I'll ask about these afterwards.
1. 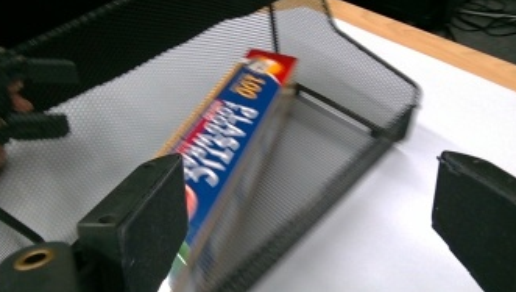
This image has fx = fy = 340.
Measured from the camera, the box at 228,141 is 22.8 centimetres away.
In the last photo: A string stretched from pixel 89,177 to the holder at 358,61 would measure 28.8 centimetres.
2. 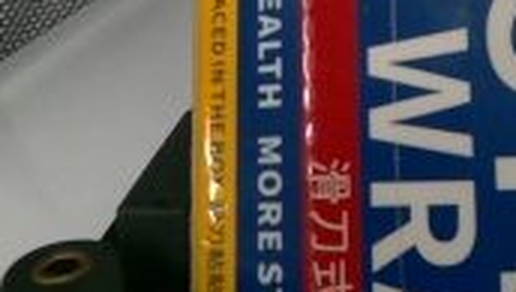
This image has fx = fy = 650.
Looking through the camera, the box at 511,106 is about 5.3 centimetres away.
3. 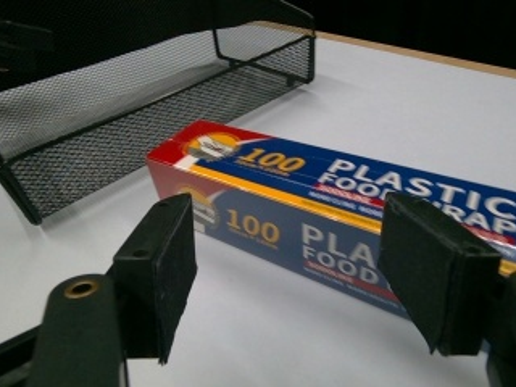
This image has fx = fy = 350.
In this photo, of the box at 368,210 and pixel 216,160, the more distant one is pixel 216,160.
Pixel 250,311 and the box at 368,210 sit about 8.4 centimetres from each other.
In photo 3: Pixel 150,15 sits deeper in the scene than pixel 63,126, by 20.8 centimetres.
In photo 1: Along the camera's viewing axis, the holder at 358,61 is 29.8 centimetres out.
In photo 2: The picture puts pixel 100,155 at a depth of 24.2 centimetres.
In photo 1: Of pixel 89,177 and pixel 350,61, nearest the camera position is pixel 350,61.
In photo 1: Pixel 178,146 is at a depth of 22.6 centimetres.
